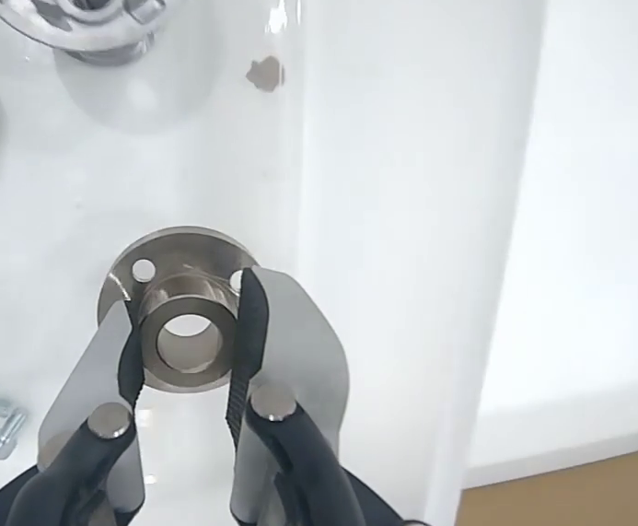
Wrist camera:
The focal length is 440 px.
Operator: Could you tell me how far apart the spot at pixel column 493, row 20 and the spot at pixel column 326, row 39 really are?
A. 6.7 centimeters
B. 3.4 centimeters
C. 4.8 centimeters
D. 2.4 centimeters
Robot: A.
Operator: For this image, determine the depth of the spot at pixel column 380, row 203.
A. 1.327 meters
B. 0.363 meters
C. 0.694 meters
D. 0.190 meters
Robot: D.
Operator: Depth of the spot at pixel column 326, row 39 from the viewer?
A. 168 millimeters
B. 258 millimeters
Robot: A.
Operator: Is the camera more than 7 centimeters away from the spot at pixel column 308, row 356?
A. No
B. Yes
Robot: B.
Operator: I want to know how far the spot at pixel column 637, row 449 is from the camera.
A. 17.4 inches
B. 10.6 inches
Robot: B.
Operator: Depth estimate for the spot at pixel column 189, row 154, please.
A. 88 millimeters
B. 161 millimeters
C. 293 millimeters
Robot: B.
